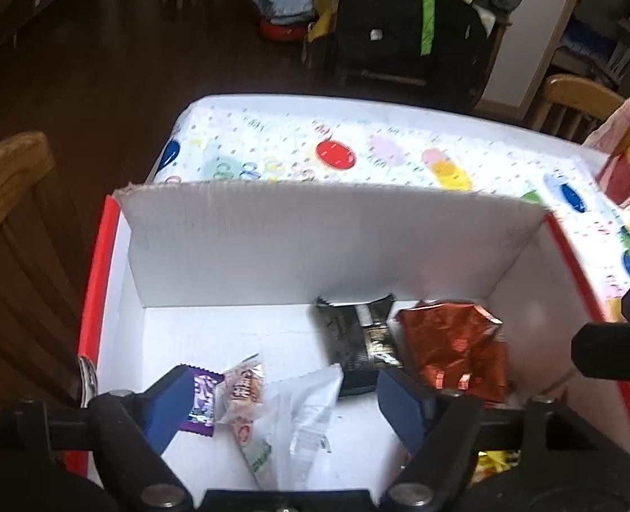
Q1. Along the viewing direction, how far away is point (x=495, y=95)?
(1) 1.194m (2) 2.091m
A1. (2) 2.091m

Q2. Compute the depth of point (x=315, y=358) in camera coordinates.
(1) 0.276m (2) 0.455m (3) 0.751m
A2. (1) 0.276m

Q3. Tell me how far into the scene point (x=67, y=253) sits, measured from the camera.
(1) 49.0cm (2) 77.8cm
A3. (1) 49.0cm

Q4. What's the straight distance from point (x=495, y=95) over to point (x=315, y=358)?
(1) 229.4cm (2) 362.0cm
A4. (1) 229.4cm

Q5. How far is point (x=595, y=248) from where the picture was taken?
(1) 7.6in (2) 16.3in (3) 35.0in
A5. (2) 16.3in

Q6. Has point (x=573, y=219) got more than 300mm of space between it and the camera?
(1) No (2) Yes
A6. (2) Yes

